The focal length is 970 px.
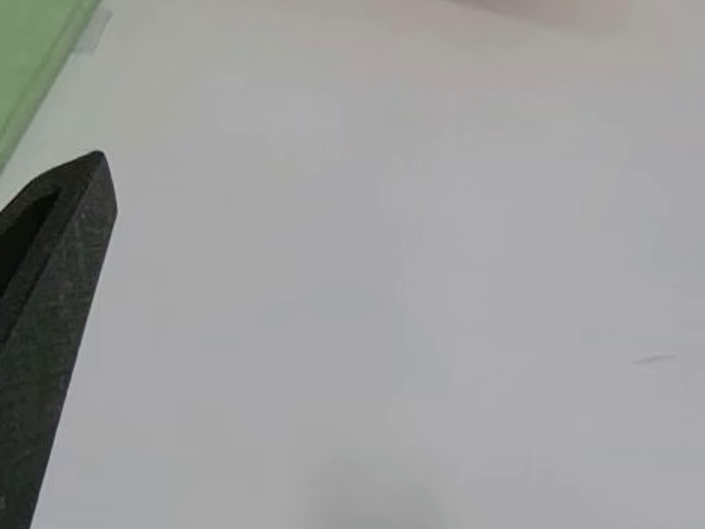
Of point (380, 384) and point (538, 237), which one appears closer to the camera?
point (380, 384)

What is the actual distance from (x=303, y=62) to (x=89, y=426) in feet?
0.602

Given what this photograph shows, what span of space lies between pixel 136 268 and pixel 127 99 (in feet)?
0.263

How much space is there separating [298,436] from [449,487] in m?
0.039

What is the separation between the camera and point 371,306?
0.278 metres

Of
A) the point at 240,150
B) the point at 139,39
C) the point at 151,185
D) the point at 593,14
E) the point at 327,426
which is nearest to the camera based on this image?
the point at 327,426

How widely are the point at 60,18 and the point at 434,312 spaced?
0.173 metres

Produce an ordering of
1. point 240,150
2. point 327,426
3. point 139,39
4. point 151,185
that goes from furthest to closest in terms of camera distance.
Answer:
1. point 139,39
2. point 240,150
3. point 151,185
4. point 327,426

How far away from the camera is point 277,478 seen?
0.229m

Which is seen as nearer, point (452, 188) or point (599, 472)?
point (599, 472)

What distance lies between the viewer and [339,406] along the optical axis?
9.77 inches

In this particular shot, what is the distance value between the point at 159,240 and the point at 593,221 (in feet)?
0.496

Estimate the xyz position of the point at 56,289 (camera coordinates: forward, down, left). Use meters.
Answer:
(0.103, 0.003, 0.031)

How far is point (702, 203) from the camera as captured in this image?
0.362 meters

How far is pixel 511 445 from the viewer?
0.827 ft

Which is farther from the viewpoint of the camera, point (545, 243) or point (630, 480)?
point (545, 243)

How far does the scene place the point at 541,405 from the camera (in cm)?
26.6

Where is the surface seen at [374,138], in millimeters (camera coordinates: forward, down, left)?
(340, -44, -8)

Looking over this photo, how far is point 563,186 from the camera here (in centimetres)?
34.8

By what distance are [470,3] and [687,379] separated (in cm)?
22.2

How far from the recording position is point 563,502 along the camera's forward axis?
243 millimetres

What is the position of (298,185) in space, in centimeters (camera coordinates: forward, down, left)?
(31.0, -2.5, 1.7)

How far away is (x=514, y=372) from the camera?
27.2 centimetres
